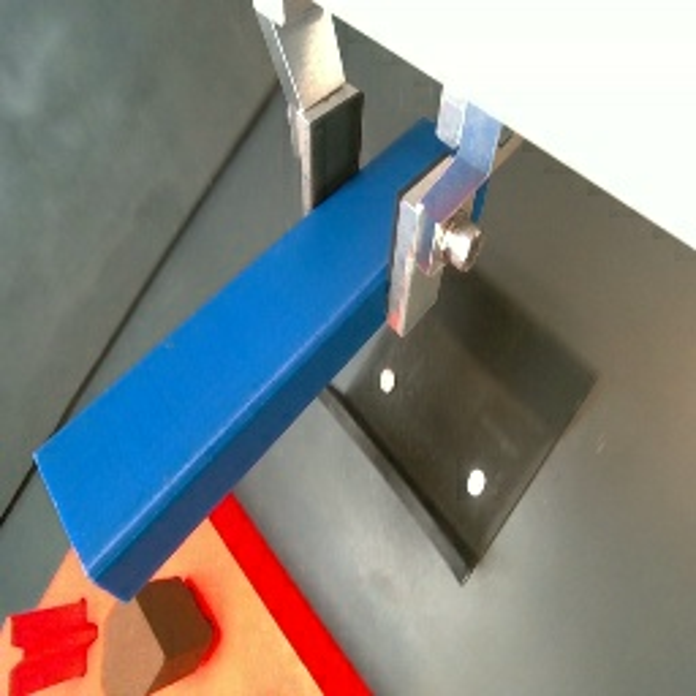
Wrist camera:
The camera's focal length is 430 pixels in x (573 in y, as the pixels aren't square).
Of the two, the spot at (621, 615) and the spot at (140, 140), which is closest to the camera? the spot at (621, 615)
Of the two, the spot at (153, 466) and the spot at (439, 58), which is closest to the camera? the spot at (439, 58)
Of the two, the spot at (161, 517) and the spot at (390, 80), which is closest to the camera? the spot at (161, 517)
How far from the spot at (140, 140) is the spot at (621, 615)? ~0.436 m
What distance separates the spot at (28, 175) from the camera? ~0.356 m
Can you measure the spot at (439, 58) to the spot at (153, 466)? ~0.096 m
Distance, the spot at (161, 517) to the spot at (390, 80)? ~0.331 m
